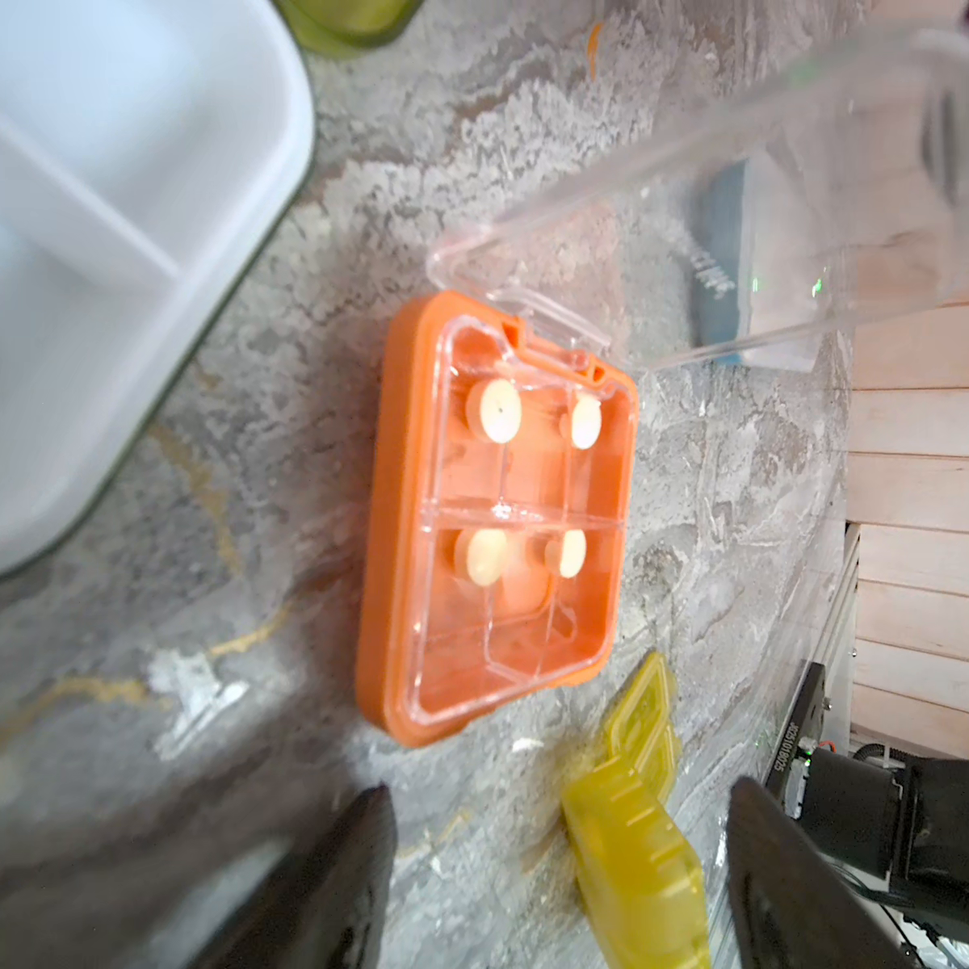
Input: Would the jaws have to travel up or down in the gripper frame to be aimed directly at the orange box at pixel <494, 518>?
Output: In the tool frame, pointing straight at the orange box at pixel <494, 518> requires the gripper to move up.
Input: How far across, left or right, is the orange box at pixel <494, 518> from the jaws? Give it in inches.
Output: It comes to 0.4 inches left.
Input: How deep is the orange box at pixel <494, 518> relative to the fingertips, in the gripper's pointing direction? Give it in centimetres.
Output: The orange box at pixel <494, 518> is 2.1 centimetres ahead.
